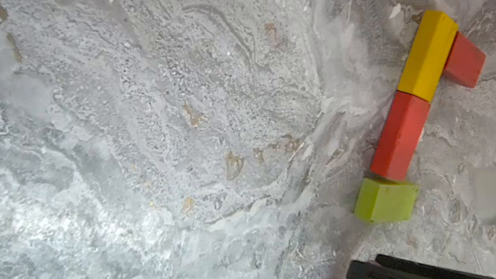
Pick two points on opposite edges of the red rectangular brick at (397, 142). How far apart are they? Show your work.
Physical span ≈ 6.0 cm
Opposite edges: (385, 177), (414, 96)
Apparent span = sqrt((414 - 385)^2 + (177 - 96)^2) = 86 px
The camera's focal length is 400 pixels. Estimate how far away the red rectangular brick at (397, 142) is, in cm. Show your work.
Depth = focal length * physical span / apparent span = 400 * 6.0 / 86 = 27.9 cm
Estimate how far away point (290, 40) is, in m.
0.225
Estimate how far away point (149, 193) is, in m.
0.196
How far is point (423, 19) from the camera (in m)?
0.291
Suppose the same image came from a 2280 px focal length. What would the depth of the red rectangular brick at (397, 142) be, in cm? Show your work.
Depth = focal length * physical span / apparent span = 2280 * 6.0 / 86 = 159.1 cm
